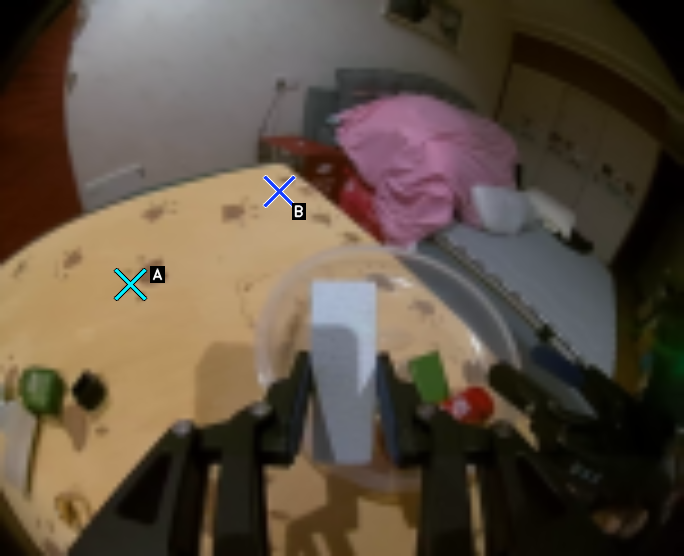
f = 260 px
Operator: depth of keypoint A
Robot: 21.4 cm
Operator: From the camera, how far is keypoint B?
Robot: 39.2 cm
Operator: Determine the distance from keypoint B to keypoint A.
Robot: 26.7 cm
